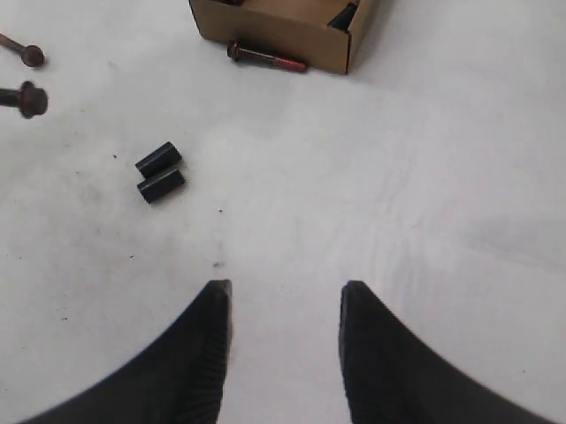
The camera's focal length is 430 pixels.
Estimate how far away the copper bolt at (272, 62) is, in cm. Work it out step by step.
True span ≈ 7.1 cm
Endpoints: (227, 48), (301, 72)
Span in pixels = √((301 - 227)² + (72 - 48)²) = 78 px
Distance = focal length × true span / span in pixels = 430 × 7.1 / 78 = 39.1 cm
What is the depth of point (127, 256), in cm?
33.2
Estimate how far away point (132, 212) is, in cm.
34.8
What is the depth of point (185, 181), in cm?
35.7
